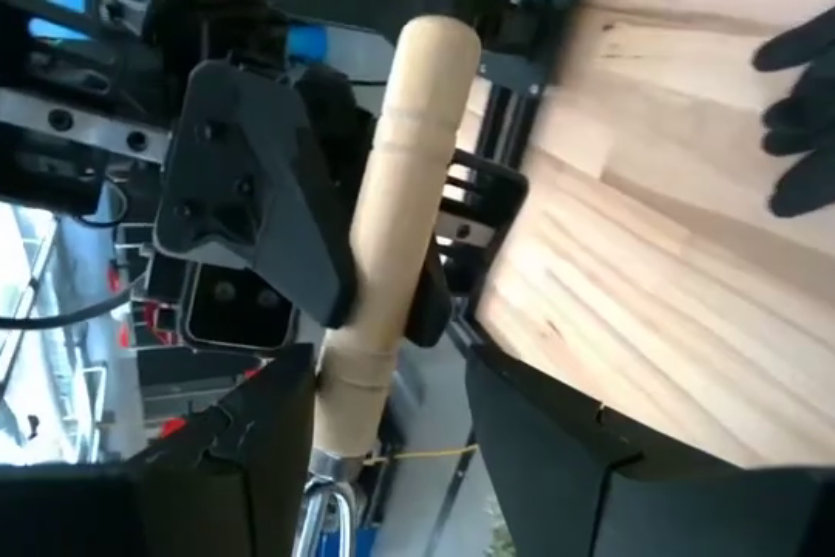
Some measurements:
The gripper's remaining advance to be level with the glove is 21.4 cm.
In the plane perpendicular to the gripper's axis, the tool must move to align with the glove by 25.8 cm right and 4.9 cm up.
